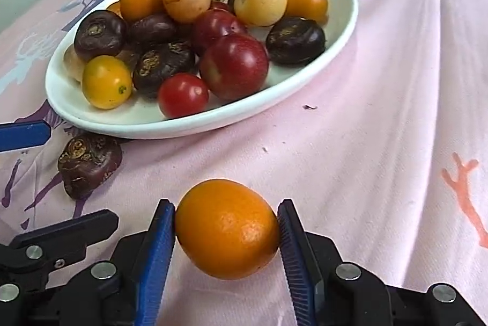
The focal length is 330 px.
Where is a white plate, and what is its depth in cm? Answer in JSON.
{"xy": [146, 129], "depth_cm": 16.6}
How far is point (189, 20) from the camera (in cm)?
22.5
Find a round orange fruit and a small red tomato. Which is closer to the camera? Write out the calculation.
Round orange fruit: at (226, 228), depth ≈ 10.6 cm
Small red tomato: at (182, 95), depth ≈ 18.4 cm
Compare the depths: 10.6 < 18.4
Closer to the camera: round orange fruit
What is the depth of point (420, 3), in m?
0.254
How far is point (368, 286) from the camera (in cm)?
6.8
